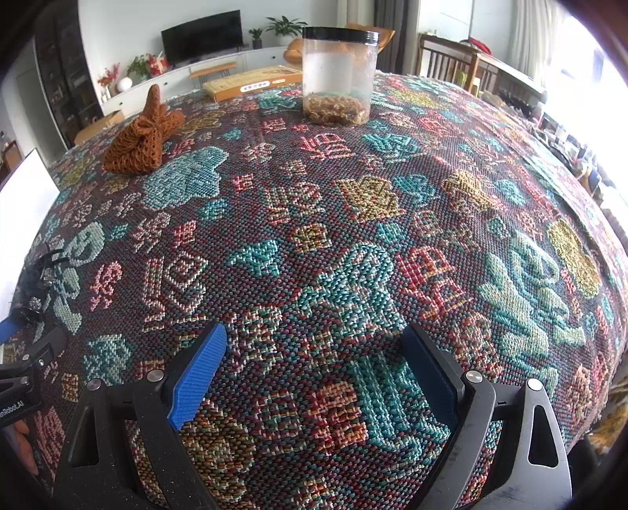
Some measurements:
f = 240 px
Input: Estimate the distance between the camera and pixel [404, 345]. (in cm) Round it. Don't use digits.
Output: ten centimetres
Input: Which of the jar seen at [339, 74] or pixel [470, 308] is the shorter distance from the camera?
Output: pixel [470, 308]
Input: Distance of pixel [212, 119] from camera < 60 centimetres?
Output: yes
Input: I'd like the distance from the camera to pixel [347, 322]. (in cm) Round it. Don't use digits.
Output: twelve centimetres
Input: What is the distance between the camera and pixel [328, 341]? (in cm) Round it. Don't use digits.
Output: eleven centimetres
Input: please estimate depth for pixel [419, 411]
(in cm) Round it. Don't use digits.
Output: nine centimetres
